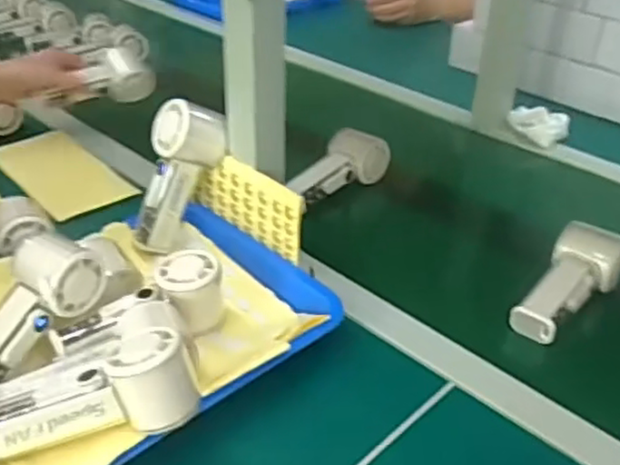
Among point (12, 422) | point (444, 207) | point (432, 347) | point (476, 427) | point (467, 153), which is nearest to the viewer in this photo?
point (12, 422)

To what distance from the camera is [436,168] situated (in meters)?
1.23

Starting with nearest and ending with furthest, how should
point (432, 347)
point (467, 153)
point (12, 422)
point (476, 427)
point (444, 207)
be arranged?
point (12, 422) → point (476, 427) → point (432, 347) → point (444, 207) → point (467, 153)

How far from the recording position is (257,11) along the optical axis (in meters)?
0.60

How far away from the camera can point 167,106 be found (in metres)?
0.68

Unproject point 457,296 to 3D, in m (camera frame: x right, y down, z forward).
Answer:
(0.232, 0.100, 1.098)

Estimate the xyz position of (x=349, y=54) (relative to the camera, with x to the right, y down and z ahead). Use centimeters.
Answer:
(8.2, -37.4, 146.6)

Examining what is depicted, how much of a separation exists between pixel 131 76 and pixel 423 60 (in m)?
0.72

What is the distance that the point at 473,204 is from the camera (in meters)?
1.21

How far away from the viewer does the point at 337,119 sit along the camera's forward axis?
1.27 meters

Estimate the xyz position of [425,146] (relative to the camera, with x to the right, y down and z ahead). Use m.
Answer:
(0.201, -0.150, 1.224)

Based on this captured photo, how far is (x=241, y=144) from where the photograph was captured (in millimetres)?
672

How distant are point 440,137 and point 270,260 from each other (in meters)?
0.62

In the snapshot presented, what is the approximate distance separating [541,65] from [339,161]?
1.407ft

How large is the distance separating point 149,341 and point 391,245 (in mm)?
644

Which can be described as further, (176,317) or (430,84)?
(430,84)

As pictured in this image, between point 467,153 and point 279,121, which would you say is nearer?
point 279,121

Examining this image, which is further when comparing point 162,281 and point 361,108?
point 361,108

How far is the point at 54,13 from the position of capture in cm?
126.7

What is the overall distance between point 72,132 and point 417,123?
1.923 ft

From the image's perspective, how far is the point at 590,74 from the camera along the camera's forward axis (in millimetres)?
1041

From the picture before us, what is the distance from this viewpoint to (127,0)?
150.4 cm

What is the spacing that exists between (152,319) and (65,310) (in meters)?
0.07
